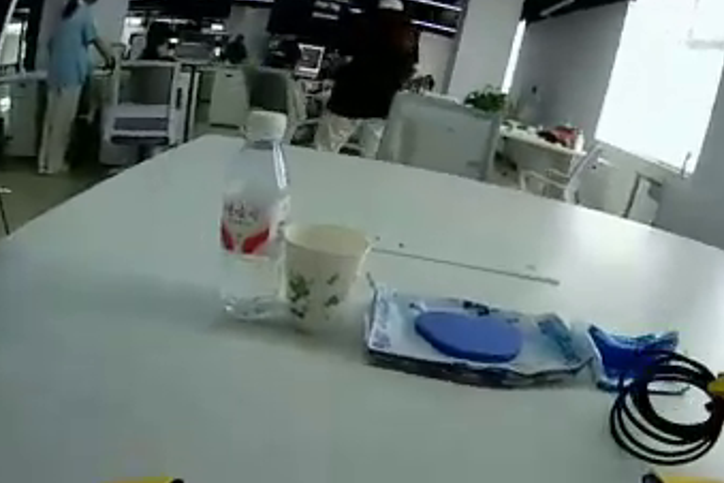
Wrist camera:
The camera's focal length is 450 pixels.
Which direction, right or left from the camera's perspective, does the blue disc at (488, 340) travel if someone pushes it directly toward the paper cup at (325, 255)?
A: right
B: left
Answer: B
Turn this photo 90° to the right: does the blue disc at (488, 340) end up above or below the paper cup at (325, 255)?
A: above
B: below
Answer: B
